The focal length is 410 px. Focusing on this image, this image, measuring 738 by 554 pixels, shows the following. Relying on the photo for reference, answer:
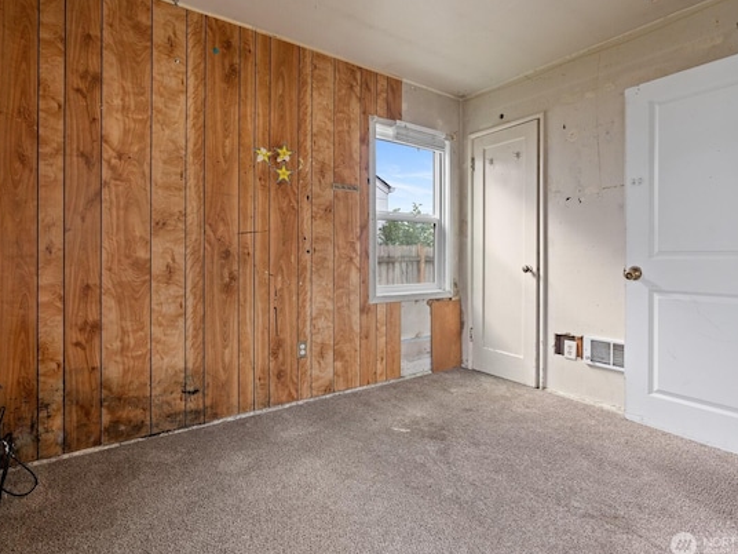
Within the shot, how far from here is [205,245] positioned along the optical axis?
2.39m

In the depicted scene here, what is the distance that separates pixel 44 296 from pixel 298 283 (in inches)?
53.4

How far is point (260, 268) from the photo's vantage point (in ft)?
8.51

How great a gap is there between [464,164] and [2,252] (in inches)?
127

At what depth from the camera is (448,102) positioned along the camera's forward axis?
3574mm

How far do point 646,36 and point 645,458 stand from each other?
2409 millimetres

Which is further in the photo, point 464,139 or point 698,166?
point 464,139

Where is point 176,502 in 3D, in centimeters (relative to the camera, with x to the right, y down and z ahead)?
(-77, 90, 165)

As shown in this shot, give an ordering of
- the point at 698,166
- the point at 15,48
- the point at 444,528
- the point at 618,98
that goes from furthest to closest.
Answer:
the point at 618,98 > the point at 698,166 > the point at 15,48 > the point at 444,528

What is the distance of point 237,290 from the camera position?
2509 millimetres

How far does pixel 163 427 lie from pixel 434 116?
3.02 meters

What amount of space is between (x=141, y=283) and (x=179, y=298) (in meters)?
0.21

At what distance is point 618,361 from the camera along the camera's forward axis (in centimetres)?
271

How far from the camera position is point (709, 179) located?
2225 mm

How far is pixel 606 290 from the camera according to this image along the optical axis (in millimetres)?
2759

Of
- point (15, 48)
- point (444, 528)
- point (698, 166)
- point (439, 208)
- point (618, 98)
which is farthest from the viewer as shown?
point (439, 208)

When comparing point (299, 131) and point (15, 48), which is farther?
point (299, 131)

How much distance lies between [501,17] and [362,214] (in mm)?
1479

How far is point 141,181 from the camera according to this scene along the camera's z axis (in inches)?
85.7

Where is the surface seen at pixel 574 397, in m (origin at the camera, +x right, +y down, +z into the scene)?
(1.43, 0.84, 2.95)

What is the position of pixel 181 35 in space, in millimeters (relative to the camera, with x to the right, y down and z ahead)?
(-1056, -1356, 2265)

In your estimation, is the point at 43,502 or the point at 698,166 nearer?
the point at 43,502

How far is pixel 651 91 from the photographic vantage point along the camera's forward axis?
2420 mm
